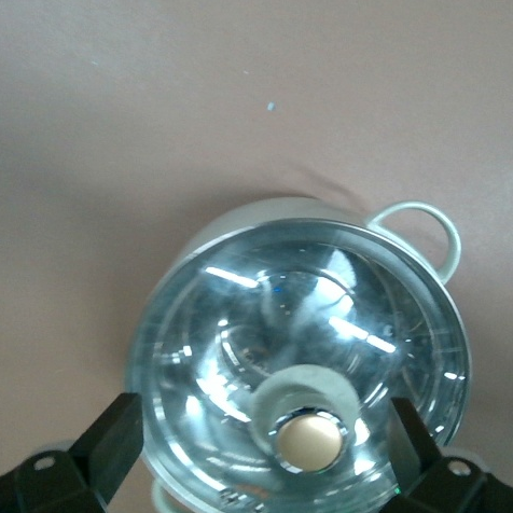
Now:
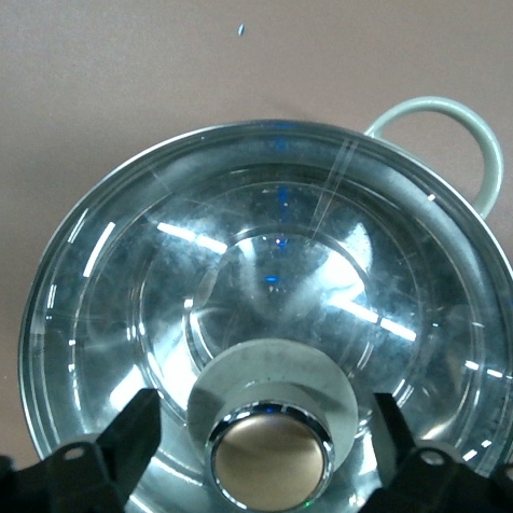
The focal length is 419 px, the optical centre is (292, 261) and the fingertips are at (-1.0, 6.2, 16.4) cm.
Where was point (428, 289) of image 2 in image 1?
[403, 316]
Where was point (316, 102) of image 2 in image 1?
[327, 167]
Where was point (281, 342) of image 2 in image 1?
[312, 366]
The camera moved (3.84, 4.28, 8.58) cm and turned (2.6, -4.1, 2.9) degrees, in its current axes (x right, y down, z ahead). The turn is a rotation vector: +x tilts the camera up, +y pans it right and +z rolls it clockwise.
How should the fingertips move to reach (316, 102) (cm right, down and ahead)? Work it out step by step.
Match in image 1: (327, 167)
Lens distortion: small
With the camera's turn undone = (327, 167) rotated by (-2.6, 4.1, -2.9) degrees = (353, 184)
Parallax in y = 184 - 102 = 82 px
Pixels from centre = 184 - 261 = -77 px
Depth = (focal length × move down - pixels from centre × move ahead) / parallax = (419 × 4.28 - (-77) × 8.58) / 82 = (1793.32 - (-660.66)) / 82 = 2453.98 / 82 = 29.9 cm
Right of the camera = (x - centre x) × depth / focal length = (316 - 292) × 29.9 / 419 = 1.7 cm
Down from the camera = (y - centre y) × depth / focal length = (102 - 261) × 29.9 / 419 = -11.3 cm
From the fingertips = (right, down, depth) - fingertips = (1.7, -11.3, 29.9) - (-1.0, 6.2, 16.4) = (2.7, -17.5, 13.5) cm
If I closed now, would that point be between the fingertips? no
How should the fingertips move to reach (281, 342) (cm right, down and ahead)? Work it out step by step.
Match in image 1: (312, 366)
Lens distortion: small
With the camera's turn undone = (312, 366) rotated by (-2.6, 4.1, -2.9) degrees = (349, 385)
Parallax in x = 349 - 281 = 68 px
Pixels from centre = 349 - 292 = 57 px
Depth = (focal length × move right - pixels from centre × move ahead) / parallax = (419 × 3.84 - 57 × 8.58) / 68 = (1608.96 - 489.06) / 68 = 1119.9 / 68 = 16.5 cm
Right of the camera = (x - centre x) × depth / focal length = (281 - 292) × 16.5 / 419 = -0.4 cm
Down from the camera = (y - centre y) × depth / focal length = (342 - 261) × 16.5 / 419 = 3.2 cm
From the fingertips = (right, down, depth) - fingertips = (-0.4, 3.2, 16.5) - (-1.0, 6.2, 16.4) = (0.6, -3.0, 0.1) cm
If I closed now, would that point be between the fingertips? no
